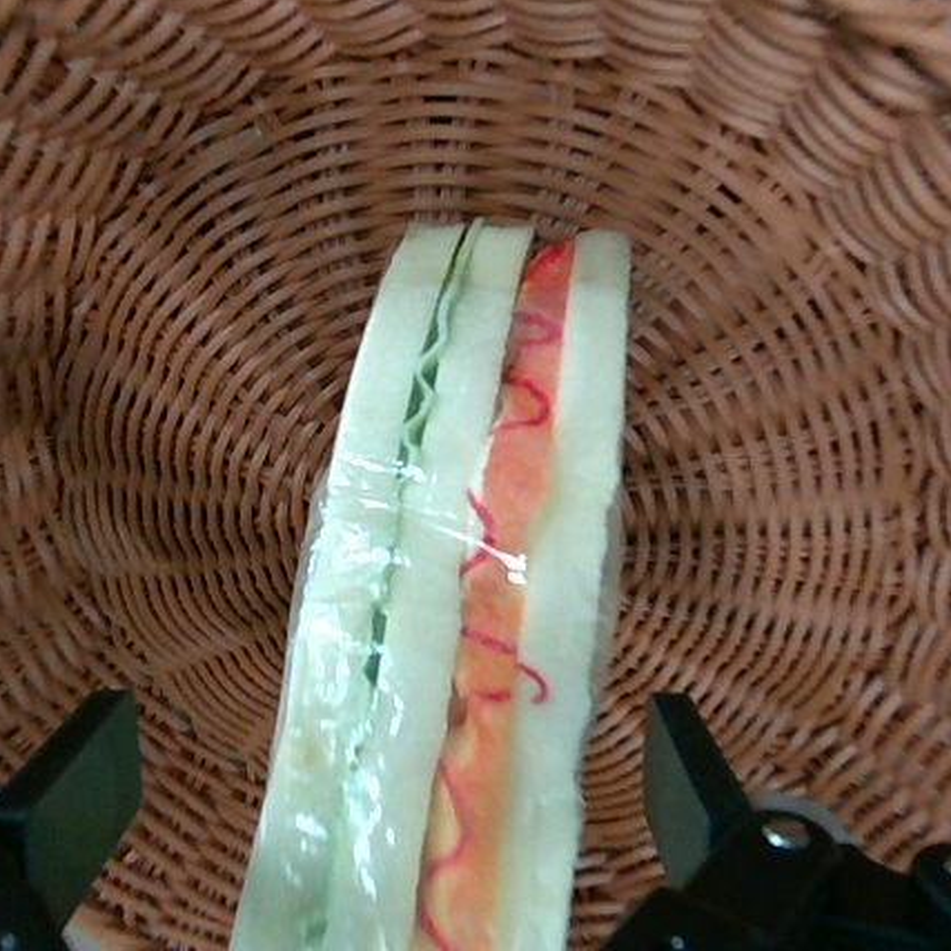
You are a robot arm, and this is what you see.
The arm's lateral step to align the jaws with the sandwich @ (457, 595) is 1 cm right.
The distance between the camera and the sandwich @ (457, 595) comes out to 14 cm.
